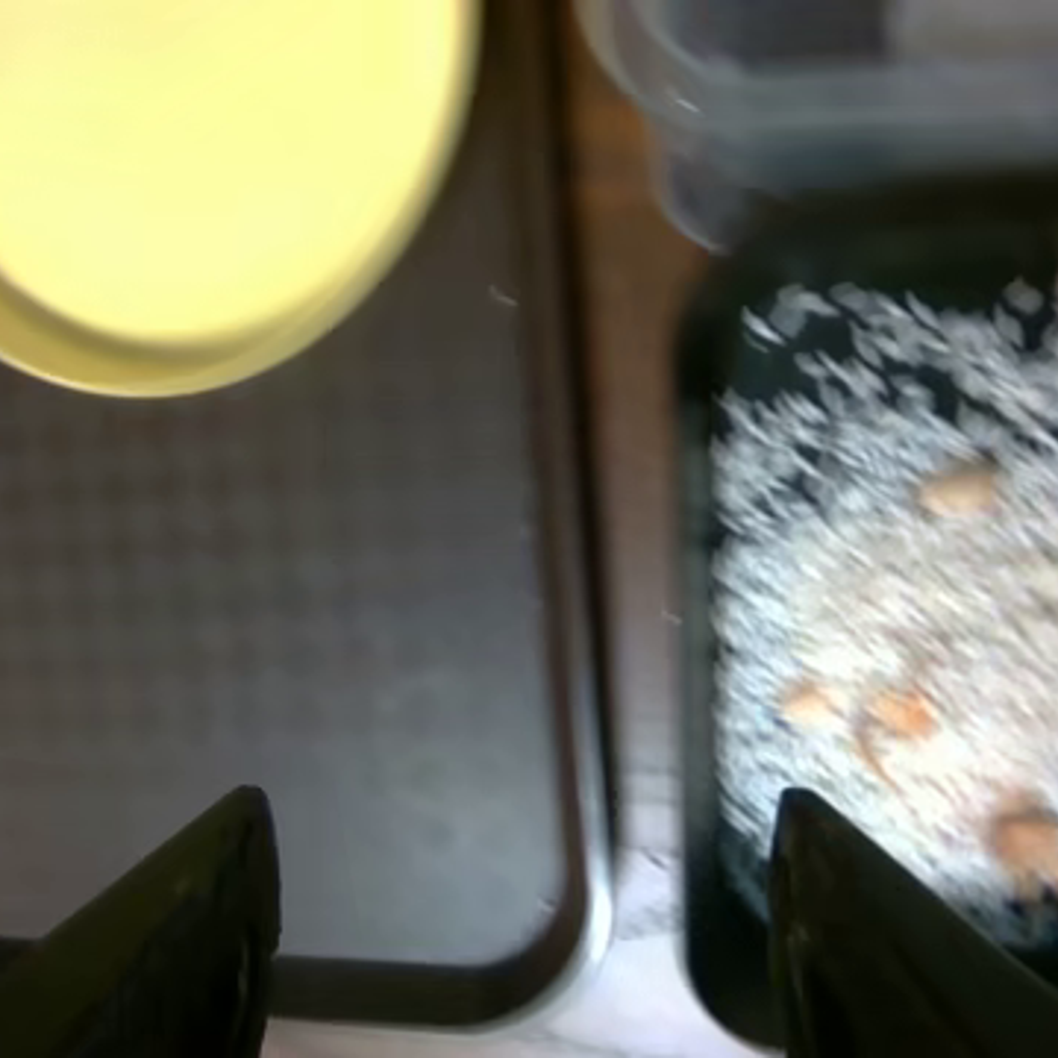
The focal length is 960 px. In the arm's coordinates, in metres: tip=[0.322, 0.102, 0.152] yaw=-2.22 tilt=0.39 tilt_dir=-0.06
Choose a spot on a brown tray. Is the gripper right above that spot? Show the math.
Brown tray: pixel (66, 612)
Going straight down, the gripper lands at: (650, 598)
Error right in the image ≈ -0.178 m
Error up in the image ≈ -0.013 m
Image right, in the arm's axes = (cos(yaw), sin(yaw)) = (cos(-2.22), sin(-2.22)) = (-0.605, -0.797)
Image up, in the arm's axes = (-sin(yaw), cos(yaw)) = (0.797, -0.605)
Move = error right × image right + error up × image up = -0.178 × (-0.605, -0.797) + (-0.013) × (0.797, -0.605) = (0.097, 0.150) m
Target = tip + move = (0.322, 0.102) + (0.097, 0.150) = (0.419, 0.252) m
Length of the move = √(0.097² + 0.150²) = 0.179 m
Lined up (within 0.02 m)? 0.179 ≥ 0.02, so no
